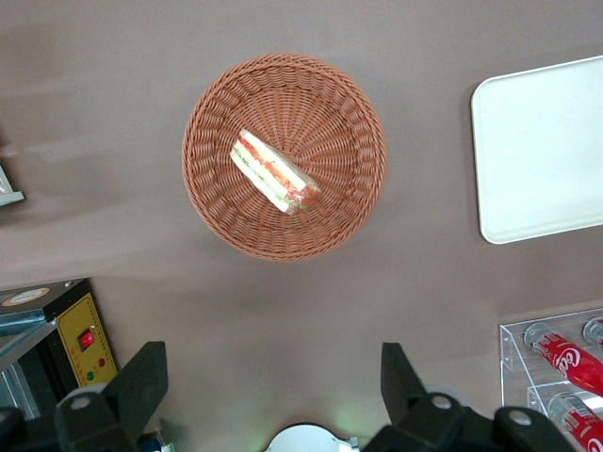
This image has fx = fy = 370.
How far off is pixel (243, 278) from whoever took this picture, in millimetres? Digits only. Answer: 624
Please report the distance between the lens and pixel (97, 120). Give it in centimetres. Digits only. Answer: 55.3
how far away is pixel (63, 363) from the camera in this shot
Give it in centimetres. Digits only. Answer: 52.6
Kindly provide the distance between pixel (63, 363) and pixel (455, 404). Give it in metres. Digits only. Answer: 0.594
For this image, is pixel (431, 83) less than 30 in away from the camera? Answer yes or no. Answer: yes
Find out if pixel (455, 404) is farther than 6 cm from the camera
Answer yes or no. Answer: yes
